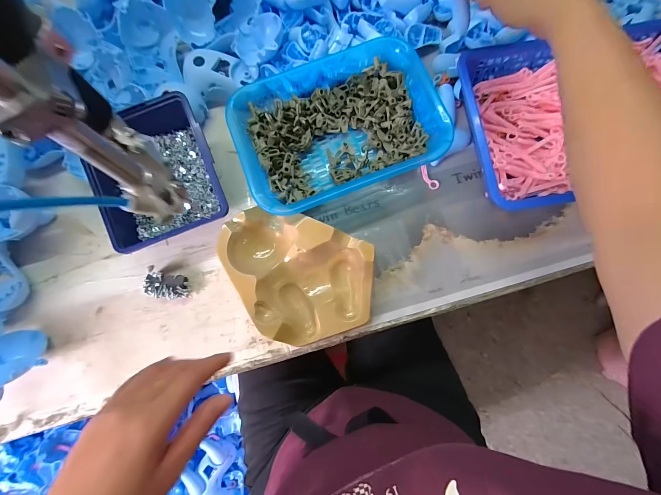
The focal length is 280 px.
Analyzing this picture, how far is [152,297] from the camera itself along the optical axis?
374 millimetres

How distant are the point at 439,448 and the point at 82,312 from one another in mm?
448

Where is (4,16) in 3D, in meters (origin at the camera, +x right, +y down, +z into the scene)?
(-0.107, -0.076, 0.093)

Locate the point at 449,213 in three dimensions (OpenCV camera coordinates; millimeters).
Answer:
(161, -46, 385)

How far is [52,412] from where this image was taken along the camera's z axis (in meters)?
0.359

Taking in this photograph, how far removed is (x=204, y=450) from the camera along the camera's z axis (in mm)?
651

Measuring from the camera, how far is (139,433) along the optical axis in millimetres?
187

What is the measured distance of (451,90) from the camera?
0.402 metres

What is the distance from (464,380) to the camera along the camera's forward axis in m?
1.029

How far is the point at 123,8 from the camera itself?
1.183 ft

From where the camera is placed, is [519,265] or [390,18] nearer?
[519,265]

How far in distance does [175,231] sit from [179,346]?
0.497 ft

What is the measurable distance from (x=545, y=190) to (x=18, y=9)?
1.522 feet

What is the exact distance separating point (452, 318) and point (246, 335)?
0.909 meters

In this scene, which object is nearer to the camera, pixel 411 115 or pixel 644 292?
pixel 644 292

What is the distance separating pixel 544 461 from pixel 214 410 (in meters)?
1.205

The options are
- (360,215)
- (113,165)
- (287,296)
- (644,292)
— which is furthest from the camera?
(360,215)

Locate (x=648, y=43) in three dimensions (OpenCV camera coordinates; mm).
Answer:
(410, -264, 368)

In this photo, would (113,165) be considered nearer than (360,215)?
Yes

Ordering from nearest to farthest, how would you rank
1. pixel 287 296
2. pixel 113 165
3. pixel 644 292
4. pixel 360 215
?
pixel 113 165, pixel 644 292, pixel 287 296, pixel 360 215

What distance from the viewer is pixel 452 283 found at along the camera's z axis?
37.0cm

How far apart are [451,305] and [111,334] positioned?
44.5cm

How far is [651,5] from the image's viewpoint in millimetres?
402
